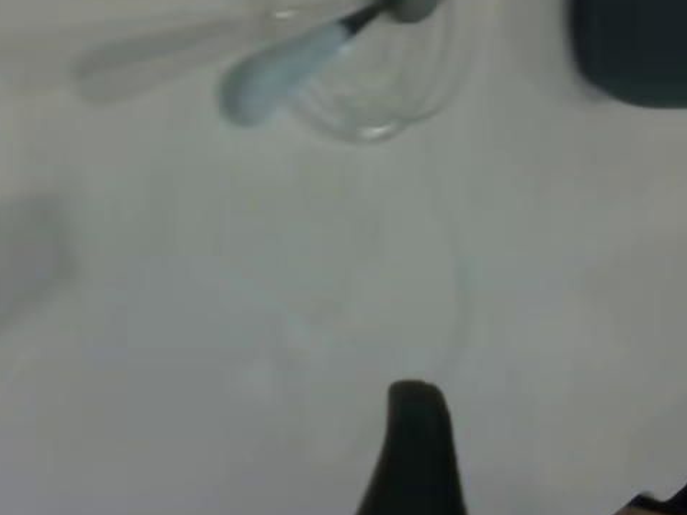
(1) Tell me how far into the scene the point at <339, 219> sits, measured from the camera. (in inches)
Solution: about 11.6 in
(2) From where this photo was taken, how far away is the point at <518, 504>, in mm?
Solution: about 427 mm
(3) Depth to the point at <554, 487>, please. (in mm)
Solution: about 454 mm
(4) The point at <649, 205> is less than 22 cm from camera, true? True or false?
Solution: false
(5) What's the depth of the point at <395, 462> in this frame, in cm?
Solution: about 10.2 cm
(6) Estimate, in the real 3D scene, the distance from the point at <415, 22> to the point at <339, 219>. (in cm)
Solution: about 7.5 cm
